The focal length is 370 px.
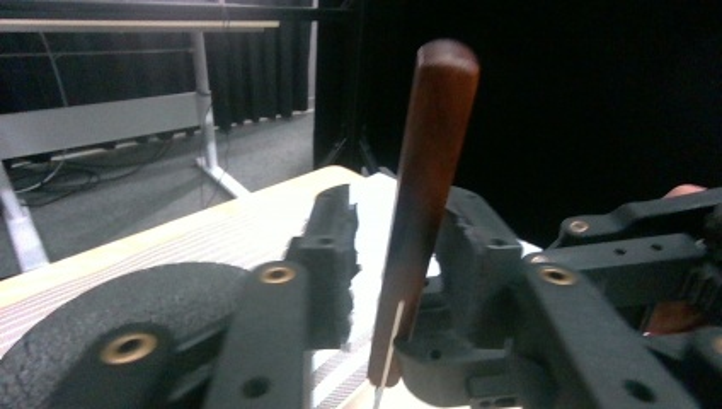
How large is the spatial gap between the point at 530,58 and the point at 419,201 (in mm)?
1062

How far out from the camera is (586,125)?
917 millimetres

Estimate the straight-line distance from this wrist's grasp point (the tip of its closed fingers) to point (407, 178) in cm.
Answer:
3.8

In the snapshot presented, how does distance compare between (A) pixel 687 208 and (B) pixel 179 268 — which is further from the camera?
(B) pixel 179 268

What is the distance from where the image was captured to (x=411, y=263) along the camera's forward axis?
0.292ft

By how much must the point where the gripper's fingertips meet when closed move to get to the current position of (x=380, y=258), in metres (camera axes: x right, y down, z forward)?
(0.013, 0.053, 0.311)

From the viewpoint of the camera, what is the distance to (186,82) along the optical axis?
1904mm

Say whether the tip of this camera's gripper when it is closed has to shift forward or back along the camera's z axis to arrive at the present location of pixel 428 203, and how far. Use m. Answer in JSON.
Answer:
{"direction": "back", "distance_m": 0.035}

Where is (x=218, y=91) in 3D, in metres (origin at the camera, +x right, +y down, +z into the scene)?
(-0.820, -0.657, 2.123)

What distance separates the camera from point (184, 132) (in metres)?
2.139

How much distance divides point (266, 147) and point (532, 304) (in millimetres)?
2207

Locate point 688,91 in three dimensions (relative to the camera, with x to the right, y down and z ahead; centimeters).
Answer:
(68.6, -23.9, 76.9)

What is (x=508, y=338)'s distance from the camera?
3.61 inches

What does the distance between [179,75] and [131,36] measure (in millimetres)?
284

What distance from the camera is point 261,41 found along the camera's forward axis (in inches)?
86.69

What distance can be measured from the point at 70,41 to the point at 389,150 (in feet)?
4.357

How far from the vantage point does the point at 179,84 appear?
6.170ft

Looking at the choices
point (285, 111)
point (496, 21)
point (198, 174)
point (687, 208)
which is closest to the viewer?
point (687, 208)

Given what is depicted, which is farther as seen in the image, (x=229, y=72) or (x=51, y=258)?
(x=229, y=72)

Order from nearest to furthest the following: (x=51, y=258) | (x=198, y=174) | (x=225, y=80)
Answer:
1. (x=51, y=258)
2. (x=198, y=174)
3. (x=225, y=80)

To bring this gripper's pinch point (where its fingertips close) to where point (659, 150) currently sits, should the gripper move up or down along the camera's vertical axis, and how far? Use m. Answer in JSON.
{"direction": "up", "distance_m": 0.131}

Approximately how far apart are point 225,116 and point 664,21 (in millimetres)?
2063

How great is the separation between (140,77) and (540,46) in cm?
168.2

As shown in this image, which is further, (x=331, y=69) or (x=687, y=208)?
(x=331, y=69)

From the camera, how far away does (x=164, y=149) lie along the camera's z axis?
6.568 feet

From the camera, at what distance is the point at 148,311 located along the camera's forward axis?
31.1 cm

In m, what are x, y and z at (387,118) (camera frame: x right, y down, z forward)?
(0.100, -0.330, 1.410)
